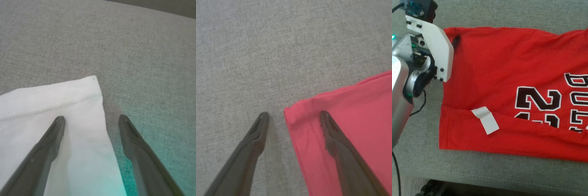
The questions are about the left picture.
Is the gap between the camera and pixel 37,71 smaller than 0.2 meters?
yes
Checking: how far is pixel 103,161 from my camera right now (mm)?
Estimated at 92 millimeters.
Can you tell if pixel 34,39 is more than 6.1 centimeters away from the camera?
yes
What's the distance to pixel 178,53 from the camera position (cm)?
The depth is 12.4 centimeters.
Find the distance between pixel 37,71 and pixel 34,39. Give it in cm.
They're about 3.4 centimeters apart.
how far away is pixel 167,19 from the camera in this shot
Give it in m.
0.140 meters or so.
